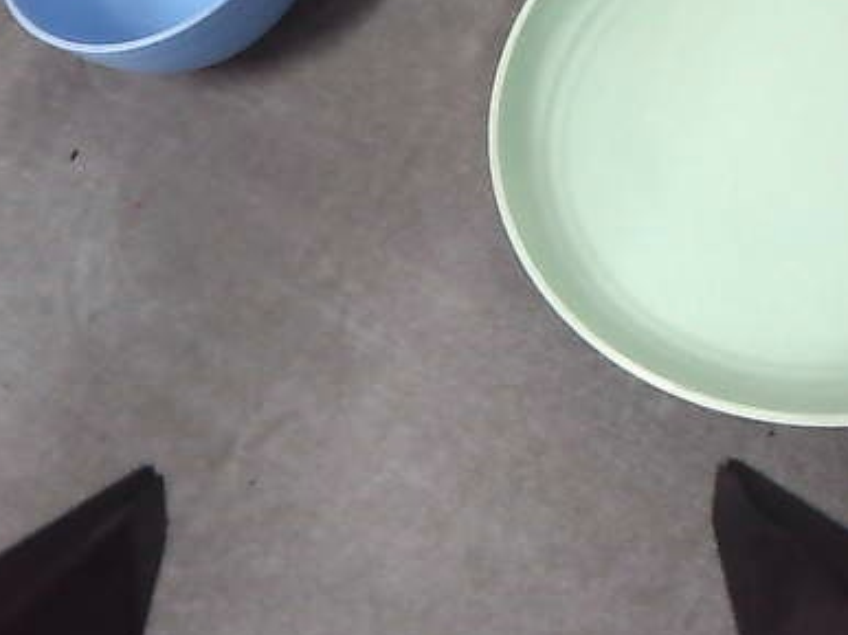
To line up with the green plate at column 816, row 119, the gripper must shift right.
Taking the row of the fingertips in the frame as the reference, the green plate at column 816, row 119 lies above it.
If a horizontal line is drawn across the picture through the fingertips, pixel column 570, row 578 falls below it.
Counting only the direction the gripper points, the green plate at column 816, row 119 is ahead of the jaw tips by 21.1 cm.
